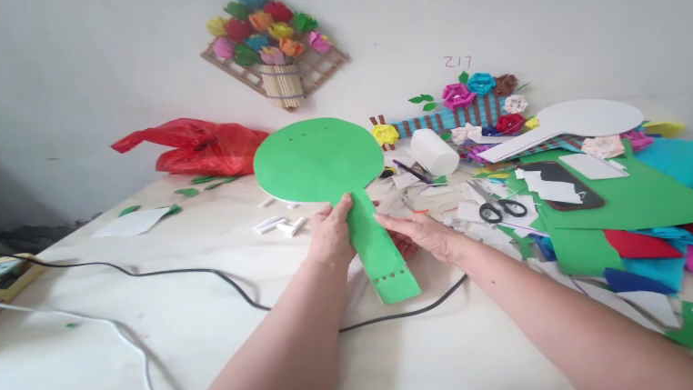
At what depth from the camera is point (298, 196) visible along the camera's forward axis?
16.27 inches

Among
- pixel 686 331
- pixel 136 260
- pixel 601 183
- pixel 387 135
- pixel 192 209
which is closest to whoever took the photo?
pixel 686 331

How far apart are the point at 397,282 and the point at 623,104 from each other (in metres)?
0.70

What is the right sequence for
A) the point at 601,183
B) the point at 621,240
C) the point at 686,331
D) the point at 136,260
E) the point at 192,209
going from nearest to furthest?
the point at 686,331 < the point at 621,240 < the point at 601,183 < the point at 136,260 < the point at 192,209

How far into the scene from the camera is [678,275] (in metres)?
0.27

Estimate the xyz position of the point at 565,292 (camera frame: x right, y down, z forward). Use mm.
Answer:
(193, 116, 221)

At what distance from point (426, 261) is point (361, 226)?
106mm

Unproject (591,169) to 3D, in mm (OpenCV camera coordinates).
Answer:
(440, -61, 441)

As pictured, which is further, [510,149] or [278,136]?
[510,149]

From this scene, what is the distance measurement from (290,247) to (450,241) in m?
0.25

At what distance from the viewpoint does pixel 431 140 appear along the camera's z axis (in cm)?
62.3

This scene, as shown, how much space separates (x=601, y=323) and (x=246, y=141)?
723 mm

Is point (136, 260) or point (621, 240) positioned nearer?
point (621, 240)

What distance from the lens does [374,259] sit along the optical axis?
1.113 ft

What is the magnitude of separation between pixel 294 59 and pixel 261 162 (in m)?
0.38

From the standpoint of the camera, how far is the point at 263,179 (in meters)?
0.44

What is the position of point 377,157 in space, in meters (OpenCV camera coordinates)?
(0.047, -0.072, 0.410)

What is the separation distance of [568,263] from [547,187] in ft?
0.59

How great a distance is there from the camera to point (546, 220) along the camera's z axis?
0.37m

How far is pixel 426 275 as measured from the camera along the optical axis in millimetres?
347

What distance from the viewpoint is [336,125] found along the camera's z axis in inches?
18.18

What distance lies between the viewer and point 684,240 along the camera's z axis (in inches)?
11.29
